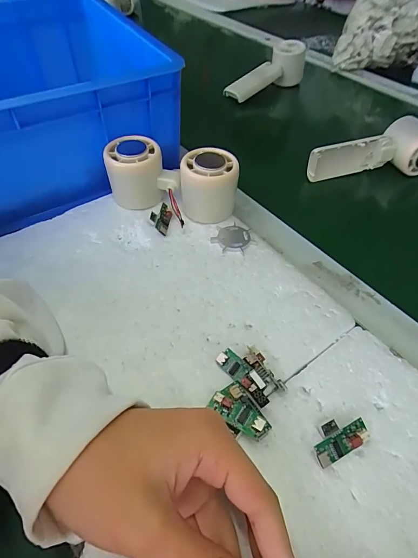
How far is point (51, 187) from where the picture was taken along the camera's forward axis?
1.181 feet

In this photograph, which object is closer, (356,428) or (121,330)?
(356,428)

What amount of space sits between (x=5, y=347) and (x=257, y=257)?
0.214m

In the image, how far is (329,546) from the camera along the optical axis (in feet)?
0.627

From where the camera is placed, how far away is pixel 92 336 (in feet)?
0.872

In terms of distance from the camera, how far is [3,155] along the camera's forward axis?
1.012 ft

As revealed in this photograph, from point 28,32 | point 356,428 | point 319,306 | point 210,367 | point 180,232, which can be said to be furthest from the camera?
point 28,32

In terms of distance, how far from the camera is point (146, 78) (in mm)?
310

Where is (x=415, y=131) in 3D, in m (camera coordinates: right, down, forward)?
(0.248, -0.177, 0.416)

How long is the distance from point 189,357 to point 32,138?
0.779 feet

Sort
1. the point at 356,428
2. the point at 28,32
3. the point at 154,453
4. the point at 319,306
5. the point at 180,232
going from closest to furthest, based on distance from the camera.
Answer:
1. the point at 154,453
2. the point at 356,428
3. the point at 319,306
4. the point at 180,232
5. the point at 28,32

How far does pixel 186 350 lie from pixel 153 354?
0.025m

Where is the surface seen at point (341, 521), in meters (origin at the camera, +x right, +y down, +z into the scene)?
(0.076, 0.139, 0.198)

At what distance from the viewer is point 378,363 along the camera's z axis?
25.8 cm

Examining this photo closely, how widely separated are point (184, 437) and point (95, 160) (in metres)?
0.299

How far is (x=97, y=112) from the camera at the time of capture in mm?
314

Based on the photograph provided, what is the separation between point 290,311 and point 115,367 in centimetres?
14.6

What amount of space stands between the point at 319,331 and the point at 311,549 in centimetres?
14.0

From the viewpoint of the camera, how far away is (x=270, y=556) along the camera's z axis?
0.504 ft

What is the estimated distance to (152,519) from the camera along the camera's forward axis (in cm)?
14.3

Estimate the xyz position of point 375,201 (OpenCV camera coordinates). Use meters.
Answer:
(0.227, -0.105, 0.473)

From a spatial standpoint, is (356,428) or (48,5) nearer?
(356,428)
